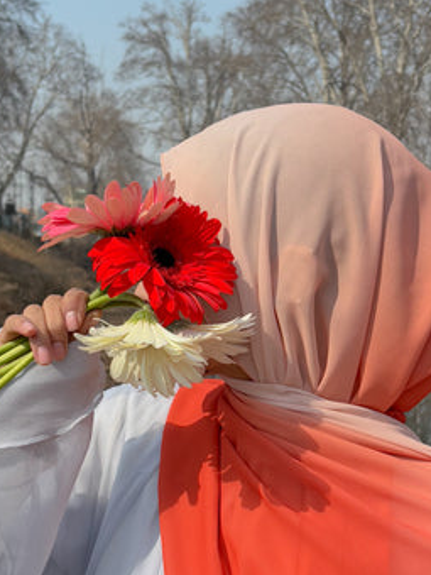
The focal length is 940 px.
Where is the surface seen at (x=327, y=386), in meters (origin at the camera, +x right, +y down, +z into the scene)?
(0.15, 0.13, 1.25)

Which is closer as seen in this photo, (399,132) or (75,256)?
(399,132)

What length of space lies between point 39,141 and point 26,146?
8089 millimetres

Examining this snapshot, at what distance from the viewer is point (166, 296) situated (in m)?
1.05

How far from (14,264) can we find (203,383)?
97.9 ft

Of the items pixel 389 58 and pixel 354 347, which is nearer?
pixel 354 347

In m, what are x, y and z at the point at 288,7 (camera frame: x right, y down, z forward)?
(2.21, -8.49, 29.29)

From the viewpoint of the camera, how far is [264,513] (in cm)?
118

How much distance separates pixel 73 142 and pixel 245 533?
164 ft

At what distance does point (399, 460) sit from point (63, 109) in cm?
4931

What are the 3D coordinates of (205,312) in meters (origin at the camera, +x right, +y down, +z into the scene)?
(-0.01, 0.03, 1.22)

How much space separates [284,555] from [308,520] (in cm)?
5

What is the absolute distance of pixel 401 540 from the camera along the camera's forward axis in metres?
1.13

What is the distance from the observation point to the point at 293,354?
1.24 m

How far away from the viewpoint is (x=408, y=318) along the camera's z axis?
4.12 ft

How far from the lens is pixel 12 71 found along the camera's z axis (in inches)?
1108

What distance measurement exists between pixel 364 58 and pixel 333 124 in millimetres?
29561

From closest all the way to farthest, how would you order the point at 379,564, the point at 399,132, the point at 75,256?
1. the point at 379,564
2. the point at 399,132
3. the point at 75,256

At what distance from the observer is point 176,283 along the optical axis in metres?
1.07

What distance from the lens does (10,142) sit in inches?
1635

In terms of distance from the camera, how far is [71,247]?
41.0 m

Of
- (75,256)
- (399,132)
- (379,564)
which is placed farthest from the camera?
(75,256)

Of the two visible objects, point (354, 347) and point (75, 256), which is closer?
point (354, 347)
